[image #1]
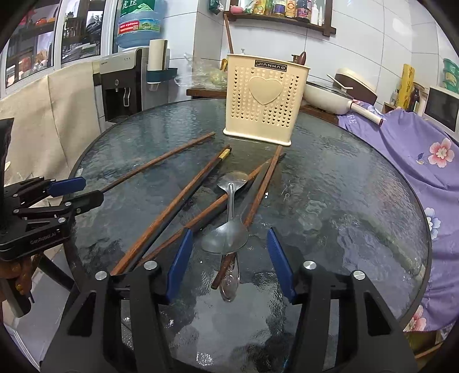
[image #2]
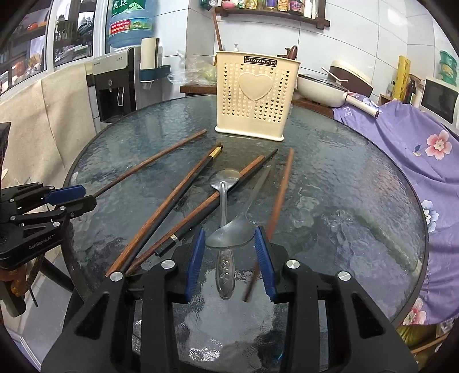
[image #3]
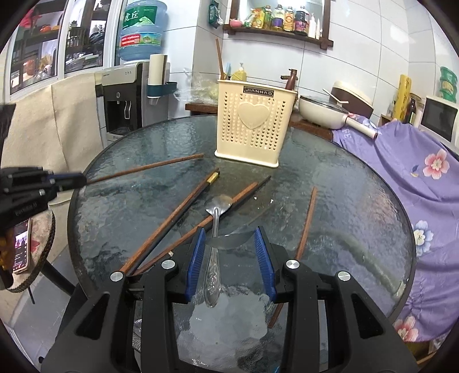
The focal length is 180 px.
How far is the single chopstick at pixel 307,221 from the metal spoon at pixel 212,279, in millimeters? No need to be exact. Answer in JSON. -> {"value_mm": 154}
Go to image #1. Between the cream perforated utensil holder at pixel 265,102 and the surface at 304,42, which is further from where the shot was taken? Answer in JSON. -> {"value": "surface at 304,42"}
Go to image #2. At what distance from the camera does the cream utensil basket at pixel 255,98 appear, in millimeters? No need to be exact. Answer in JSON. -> {"value_mm": 276}
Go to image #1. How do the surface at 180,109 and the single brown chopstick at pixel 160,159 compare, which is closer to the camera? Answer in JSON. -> {"value": "single brown chopstick at pixel 160,159"}
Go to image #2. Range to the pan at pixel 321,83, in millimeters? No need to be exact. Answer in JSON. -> {"value_mm": 633}
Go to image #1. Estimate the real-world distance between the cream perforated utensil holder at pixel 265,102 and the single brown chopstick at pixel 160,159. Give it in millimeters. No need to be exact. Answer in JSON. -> {"value_mm": 198}
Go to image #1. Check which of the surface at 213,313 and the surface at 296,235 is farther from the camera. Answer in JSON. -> {"value": "surface at 296,235"}
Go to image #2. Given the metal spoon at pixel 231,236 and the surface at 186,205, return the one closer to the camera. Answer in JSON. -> {"value": "metal spoon at pixel 231,236"}
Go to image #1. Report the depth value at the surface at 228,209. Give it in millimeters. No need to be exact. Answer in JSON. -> {"value_mm": 170}
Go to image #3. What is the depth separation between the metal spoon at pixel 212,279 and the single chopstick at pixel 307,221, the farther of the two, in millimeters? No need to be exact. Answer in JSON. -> {"value_mm": 77}
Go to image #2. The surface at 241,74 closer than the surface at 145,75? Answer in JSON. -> {"value": true}
